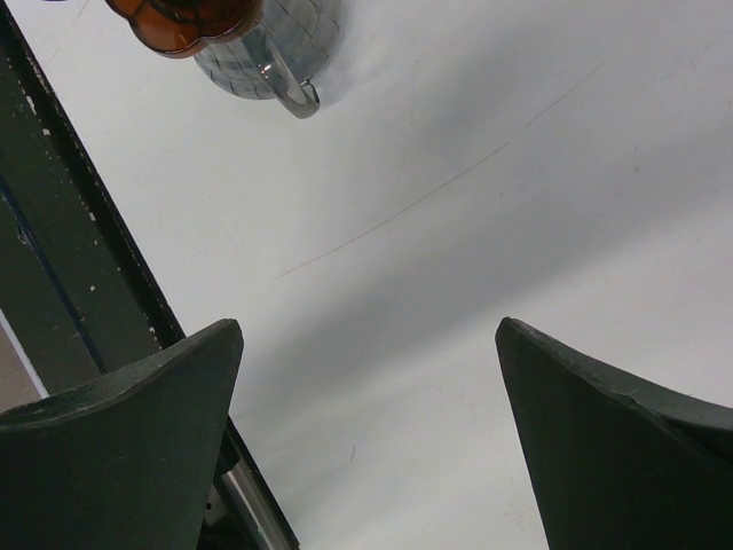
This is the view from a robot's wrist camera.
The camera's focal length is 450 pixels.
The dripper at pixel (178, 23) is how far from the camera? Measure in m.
Estimated at 0.201 metres.

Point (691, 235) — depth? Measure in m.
The depth is 0.284 metres.

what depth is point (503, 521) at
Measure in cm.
It's about 32.7 centimetres away.

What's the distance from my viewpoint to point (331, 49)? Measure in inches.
Maybe 11.9 inches.

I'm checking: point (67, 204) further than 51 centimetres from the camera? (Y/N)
N

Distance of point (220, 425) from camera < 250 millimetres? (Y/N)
Y

